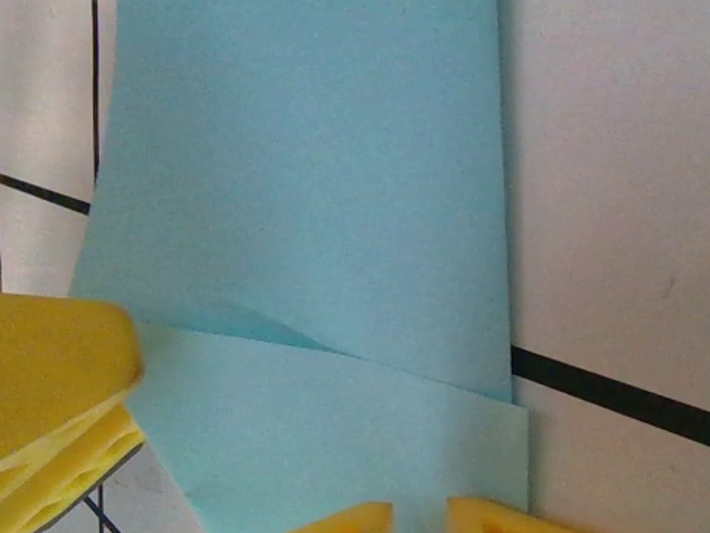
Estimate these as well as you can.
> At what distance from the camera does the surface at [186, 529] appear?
160 millimetres.
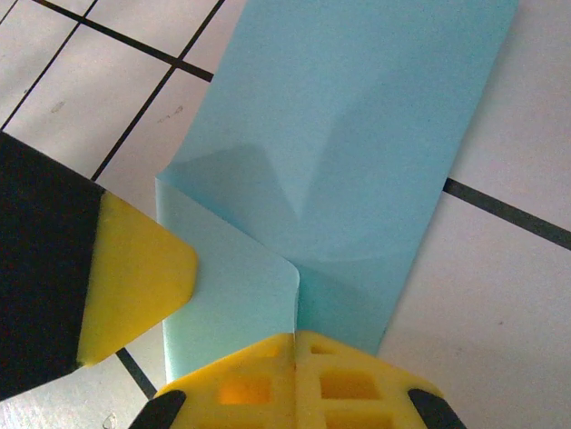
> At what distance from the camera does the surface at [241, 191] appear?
123 millimetres.
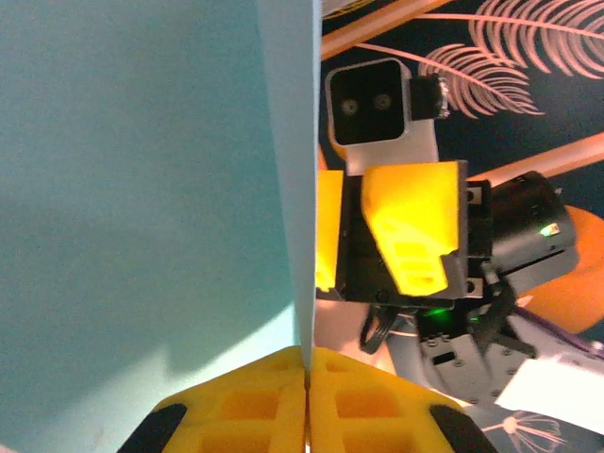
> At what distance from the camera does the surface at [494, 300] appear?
251 millimetres.
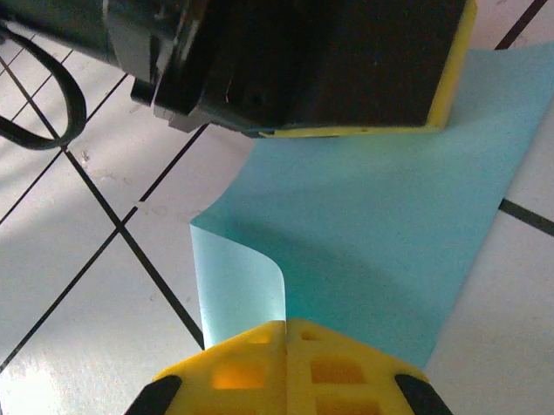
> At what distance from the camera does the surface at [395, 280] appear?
109 millimetres.
